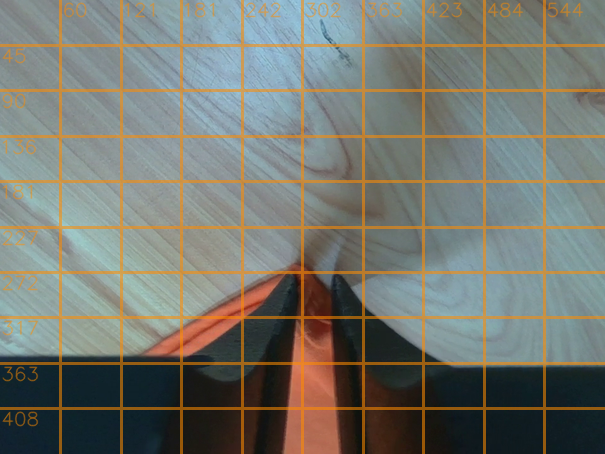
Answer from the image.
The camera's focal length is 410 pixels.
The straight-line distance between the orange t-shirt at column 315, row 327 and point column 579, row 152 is 109 mm.
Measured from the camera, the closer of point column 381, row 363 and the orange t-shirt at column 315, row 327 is point column 381, row 363.
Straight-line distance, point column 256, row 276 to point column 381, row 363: 92 mm.
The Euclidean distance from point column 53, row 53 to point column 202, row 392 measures 129 mm.
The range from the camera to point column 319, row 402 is 194 mm.
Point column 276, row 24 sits 108 mm from the camera.
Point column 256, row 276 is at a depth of 158 mm.
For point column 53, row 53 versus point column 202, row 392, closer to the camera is point column 202, row 392.
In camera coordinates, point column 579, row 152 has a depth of 109 mm.
